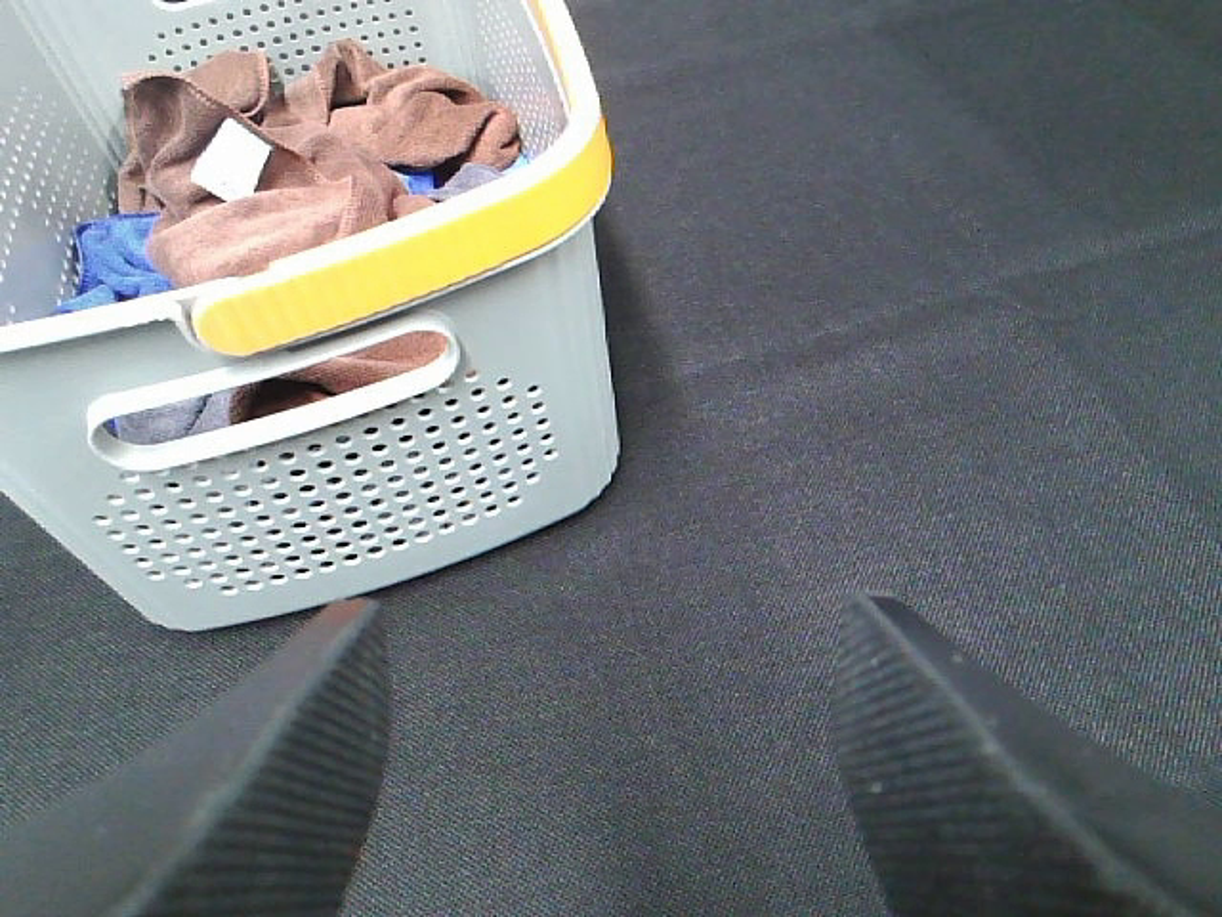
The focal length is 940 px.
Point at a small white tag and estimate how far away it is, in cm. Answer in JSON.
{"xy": [231, 159], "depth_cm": 44.1}
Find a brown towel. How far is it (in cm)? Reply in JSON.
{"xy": [335, 172], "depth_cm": 48.3}
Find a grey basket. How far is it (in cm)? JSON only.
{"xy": [382, 478], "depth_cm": 36.2}
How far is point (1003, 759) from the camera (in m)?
0.080
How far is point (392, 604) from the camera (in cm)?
42.1
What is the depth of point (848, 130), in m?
0.610
